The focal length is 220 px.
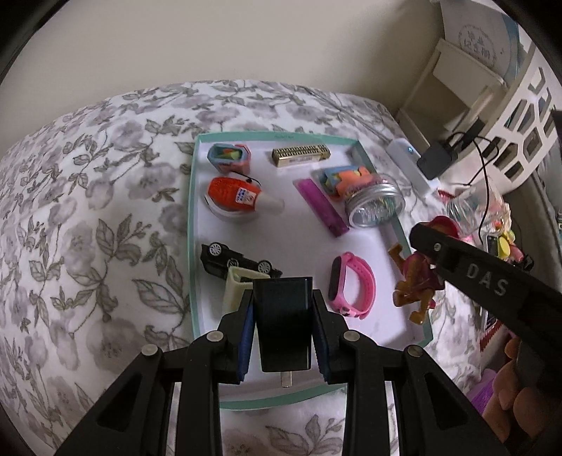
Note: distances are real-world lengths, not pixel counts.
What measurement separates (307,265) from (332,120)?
279 millimetres

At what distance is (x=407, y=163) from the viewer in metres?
0.31

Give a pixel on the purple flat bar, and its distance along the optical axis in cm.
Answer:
(321, 207), 23.9 cm

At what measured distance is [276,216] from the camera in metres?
0.23

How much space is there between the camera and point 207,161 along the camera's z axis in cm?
24.8

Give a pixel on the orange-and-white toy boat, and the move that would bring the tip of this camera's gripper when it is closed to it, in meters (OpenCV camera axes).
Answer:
(235, 198), offset (-0.040, -0.074, 0.061)

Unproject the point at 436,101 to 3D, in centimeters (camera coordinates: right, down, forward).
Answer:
(46.8, -41.7, 41.3)

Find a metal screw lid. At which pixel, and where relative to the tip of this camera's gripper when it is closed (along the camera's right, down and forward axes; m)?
(374,205), offset (0.099, -0.072, 0.079)

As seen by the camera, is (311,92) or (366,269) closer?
(366,269)

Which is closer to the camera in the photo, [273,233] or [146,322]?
[146,322]

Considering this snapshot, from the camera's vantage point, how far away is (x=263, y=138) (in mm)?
259

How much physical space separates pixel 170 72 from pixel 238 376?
0.53 m

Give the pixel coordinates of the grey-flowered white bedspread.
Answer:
(88, 210)

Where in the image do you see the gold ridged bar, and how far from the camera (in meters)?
[301,155], 0.261 meters

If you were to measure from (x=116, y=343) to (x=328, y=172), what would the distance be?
0.30m

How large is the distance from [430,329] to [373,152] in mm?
289

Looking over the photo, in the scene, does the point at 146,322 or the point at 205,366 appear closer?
the point at 205,366

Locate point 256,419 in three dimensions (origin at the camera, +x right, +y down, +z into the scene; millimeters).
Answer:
(-22, 160, 144)

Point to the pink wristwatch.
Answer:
(351,284)

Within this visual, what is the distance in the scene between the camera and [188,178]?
0.24m

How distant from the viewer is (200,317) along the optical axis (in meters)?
0.17

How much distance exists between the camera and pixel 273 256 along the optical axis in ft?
0.70

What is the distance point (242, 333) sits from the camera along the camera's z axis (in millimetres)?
83
